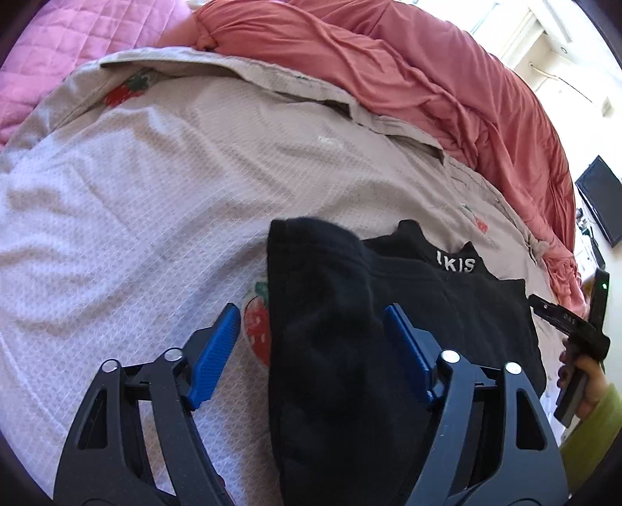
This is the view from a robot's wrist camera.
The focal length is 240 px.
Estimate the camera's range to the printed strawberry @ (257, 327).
5.2 inches
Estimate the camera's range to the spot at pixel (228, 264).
5.5 inches
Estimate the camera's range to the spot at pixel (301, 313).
4.7 inches
